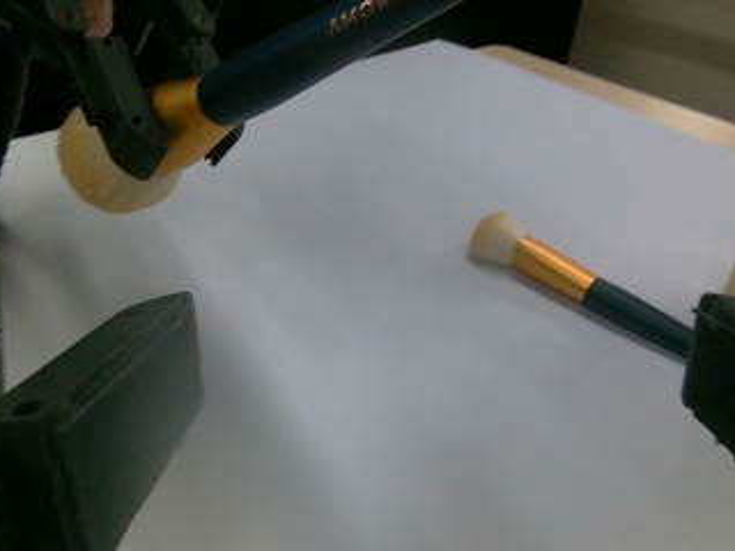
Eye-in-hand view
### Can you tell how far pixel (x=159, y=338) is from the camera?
0.077 meters

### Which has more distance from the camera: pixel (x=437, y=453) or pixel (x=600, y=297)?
pixel (x=600, y=297)

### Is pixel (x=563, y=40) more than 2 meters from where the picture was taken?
no

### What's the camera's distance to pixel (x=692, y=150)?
0.381 meters

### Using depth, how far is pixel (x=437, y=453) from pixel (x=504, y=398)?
0.041 meters

